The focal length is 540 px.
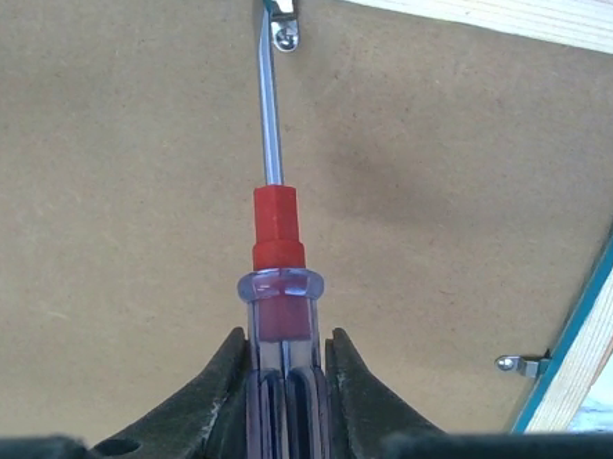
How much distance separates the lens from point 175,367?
243mm

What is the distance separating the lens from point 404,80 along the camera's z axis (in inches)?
6.70

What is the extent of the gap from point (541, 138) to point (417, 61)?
1.83 inches

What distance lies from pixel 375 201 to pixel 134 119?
0.286 ft

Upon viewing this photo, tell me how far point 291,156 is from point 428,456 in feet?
0.533

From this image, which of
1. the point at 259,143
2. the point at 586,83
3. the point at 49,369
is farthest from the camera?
the point at 49,369

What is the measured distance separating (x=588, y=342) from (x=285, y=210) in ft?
0.466

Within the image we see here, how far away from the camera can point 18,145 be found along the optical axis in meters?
0.201

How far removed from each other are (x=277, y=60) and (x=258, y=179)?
0.042 meters

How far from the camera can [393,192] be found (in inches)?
7.45

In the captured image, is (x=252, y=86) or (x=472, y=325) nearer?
(x=252, y=86)

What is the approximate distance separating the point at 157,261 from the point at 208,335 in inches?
1.55

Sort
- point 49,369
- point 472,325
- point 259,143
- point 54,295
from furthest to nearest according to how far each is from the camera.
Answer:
point 49,369 → point 54,295 → point 472,325 → point 259,143

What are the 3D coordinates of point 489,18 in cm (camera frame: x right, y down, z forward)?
(5.2, -6.0, 15.6)

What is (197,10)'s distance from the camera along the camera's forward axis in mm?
170

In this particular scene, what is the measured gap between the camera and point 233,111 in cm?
18.3

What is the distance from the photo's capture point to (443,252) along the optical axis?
0.647 feet

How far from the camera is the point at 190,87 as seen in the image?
18.2 centimetres

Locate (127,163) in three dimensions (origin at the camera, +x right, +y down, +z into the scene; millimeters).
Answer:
(-64, -23, 198)

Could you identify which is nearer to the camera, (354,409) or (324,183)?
(354,409)

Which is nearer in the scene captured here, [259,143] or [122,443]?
[122,443]

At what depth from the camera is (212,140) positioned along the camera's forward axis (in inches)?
7.44

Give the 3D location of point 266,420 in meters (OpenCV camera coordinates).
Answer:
(-0.007, 0.035, 0.096)
